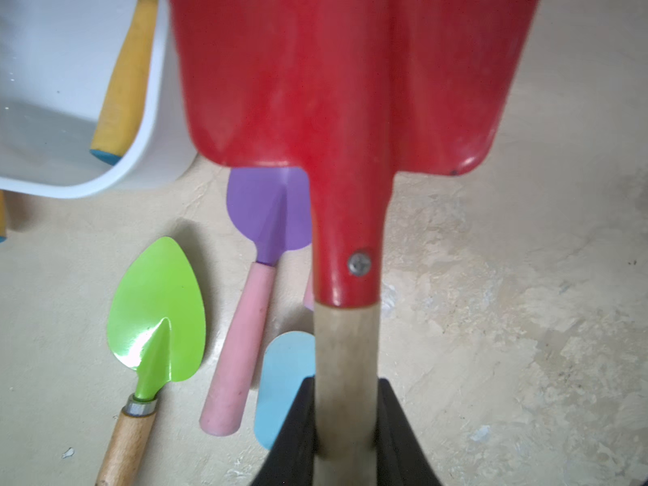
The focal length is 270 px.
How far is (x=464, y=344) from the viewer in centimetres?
19.9

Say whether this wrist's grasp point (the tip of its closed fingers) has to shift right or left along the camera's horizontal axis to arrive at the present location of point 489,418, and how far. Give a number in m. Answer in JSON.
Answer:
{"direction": "right", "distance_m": 0.118}

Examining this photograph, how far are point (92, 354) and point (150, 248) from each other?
0.10m

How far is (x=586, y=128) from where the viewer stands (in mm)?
184

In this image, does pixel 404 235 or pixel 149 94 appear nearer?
pixel 149 94

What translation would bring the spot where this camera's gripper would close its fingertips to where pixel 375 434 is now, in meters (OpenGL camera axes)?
(0.007, 0.000, 0.019)

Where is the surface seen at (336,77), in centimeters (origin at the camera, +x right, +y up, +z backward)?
(0.3, 3.4, -6.0)

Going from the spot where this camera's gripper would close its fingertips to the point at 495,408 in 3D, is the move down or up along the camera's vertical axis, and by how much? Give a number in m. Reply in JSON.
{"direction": "down", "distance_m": 0.067}

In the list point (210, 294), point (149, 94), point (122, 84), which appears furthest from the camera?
point (210, 294)

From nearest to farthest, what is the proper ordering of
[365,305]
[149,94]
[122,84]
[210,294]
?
[365,305] < [149,94] < [122,84] < [210,294]

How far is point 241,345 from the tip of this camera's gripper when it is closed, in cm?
11.4

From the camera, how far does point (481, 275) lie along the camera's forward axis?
0.20 meters

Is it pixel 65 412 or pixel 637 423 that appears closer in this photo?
pixel 637 423

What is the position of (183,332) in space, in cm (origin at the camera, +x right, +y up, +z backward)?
(-10.4, -6.2, -21.4)

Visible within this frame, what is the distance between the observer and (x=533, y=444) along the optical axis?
0.20 meters

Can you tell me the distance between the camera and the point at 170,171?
0.19 meters

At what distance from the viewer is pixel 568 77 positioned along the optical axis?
0.604ft

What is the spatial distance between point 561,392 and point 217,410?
0.25 metres

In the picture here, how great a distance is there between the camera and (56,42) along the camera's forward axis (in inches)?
8.23

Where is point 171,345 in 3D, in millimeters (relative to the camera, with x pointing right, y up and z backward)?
(-115, -72, -217)

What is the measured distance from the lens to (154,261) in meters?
0.20

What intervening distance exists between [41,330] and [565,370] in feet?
1.32

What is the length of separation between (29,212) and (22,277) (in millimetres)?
47

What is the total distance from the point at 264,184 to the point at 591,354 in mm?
270

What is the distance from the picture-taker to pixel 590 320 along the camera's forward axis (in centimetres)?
19.0

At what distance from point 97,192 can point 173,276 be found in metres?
0.08
